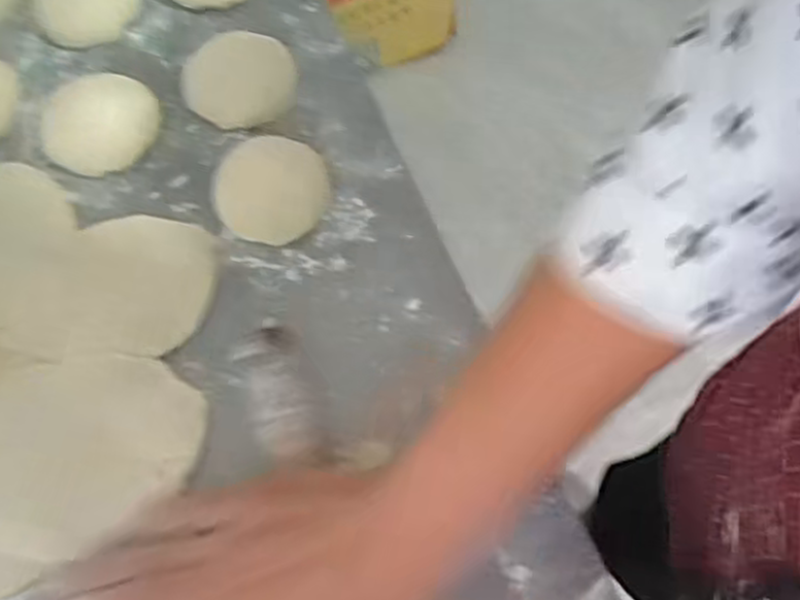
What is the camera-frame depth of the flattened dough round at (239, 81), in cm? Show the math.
Opposite edges: (180, 79), (298, 79)
Actual span across the view ≈ 7.7 cm
Apparent span = 298 - 180 = 118 px
Focal length ≈ 780 px
Distance from the camera = focal length · actual span / apparent span = 780 · 7.7 / 118 = 50.9 cm
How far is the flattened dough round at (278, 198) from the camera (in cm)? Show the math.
Opposite edges: (211, 190), (331, 190)
Actual span across the view ≈ 7.1 cm
Apparent span = 331 - 211 = 120 px
Distance from the camera = focal length · actual span / apparent span = 780 · 7.1 / 120 = 46.1 cm
